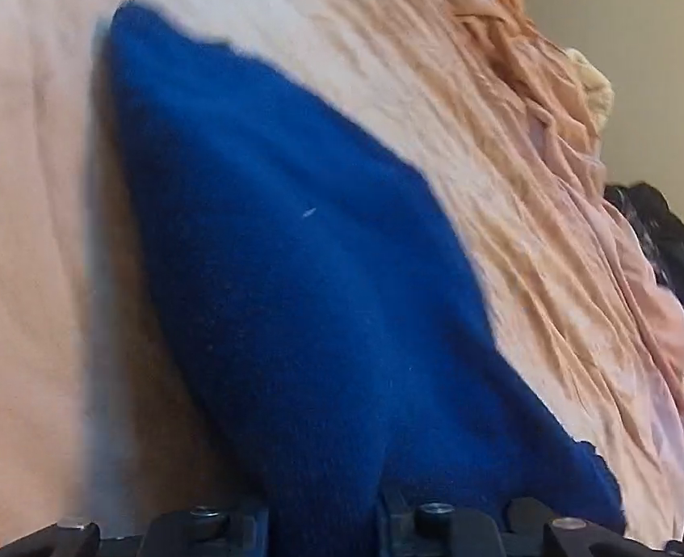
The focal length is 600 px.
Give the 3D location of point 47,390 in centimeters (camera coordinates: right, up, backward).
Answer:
(-8.2, -3.0, -15.2)

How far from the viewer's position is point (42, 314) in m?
0.164

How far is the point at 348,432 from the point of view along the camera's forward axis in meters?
0.141

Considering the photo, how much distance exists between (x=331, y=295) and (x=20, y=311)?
0.091 metres

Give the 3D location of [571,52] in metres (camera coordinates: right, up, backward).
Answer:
(0.456, 0.458, -1.095)

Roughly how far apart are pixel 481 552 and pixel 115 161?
7.72 inches

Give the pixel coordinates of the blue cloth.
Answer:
(304, 283)

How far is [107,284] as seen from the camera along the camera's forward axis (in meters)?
0.188

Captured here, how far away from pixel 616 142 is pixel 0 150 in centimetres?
236.2

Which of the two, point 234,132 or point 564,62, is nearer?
point 234,132

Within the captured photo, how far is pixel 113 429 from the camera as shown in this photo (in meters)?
0.163

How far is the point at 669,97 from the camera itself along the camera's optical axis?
6.723ft

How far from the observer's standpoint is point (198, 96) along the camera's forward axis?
243 mm

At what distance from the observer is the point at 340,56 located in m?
0.488

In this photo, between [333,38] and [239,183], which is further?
[333,38]

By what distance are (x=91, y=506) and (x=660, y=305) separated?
3.116 ft

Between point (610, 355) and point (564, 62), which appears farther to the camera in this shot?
point (564, 62)

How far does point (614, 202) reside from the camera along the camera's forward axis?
116.9 centimetres
